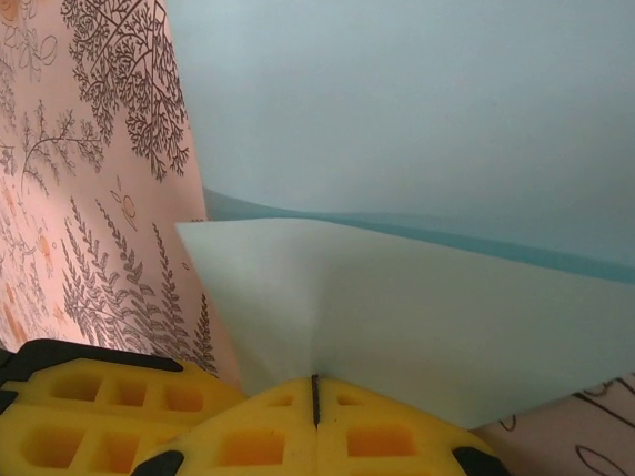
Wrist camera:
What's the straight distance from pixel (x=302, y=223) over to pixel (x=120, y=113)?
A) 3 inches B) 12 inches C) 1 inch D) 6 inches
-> A
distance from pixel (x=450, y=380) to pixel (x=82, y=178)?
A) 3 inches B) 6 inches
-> B
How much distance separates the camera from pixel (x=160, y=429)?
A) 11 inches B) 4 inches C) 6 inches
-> B
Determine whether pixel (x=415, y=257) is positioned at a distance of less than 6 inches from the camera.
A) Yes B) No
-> A
